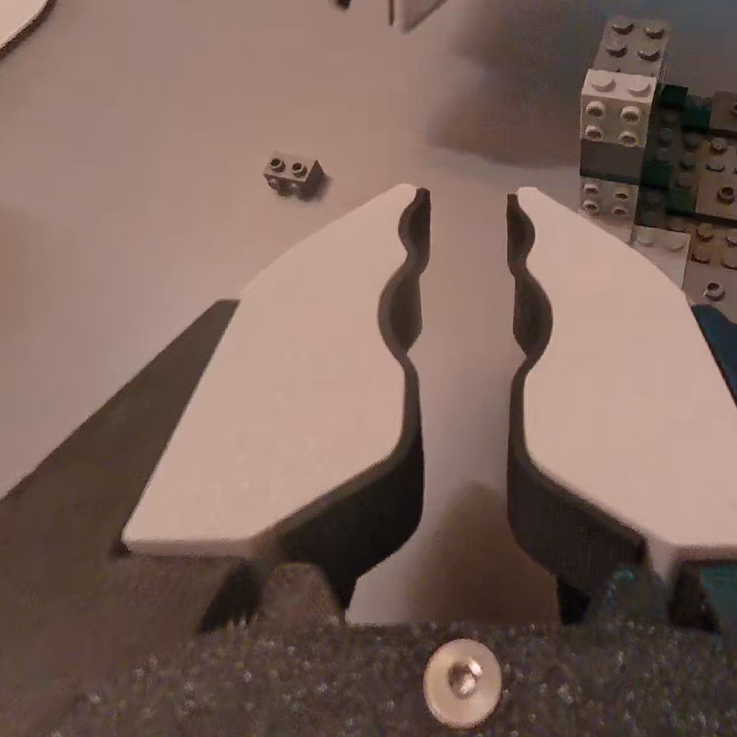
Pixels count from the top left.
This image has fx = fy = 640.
Q: Depth comparison between pixel (422, 158) and pixel (529, 625): which is farther?
A: pixel (422, 158)
Q: Tell me how far into the scene pixel (685, 559) sits, measured from the camera.
A: 6.3 cm
Q: Need depth of pixel (577, 314) from the camera.
A: 8.9 cm
Q: Tell me the distance from the camera to pixel (287, 374).
A: 8.6 cm
Q: From this vantage point, how far off is pixel (368, 483)?
A: 7.3 cm
Q: Camera distance of pixel (485, 407)?
A: 17.5 cm
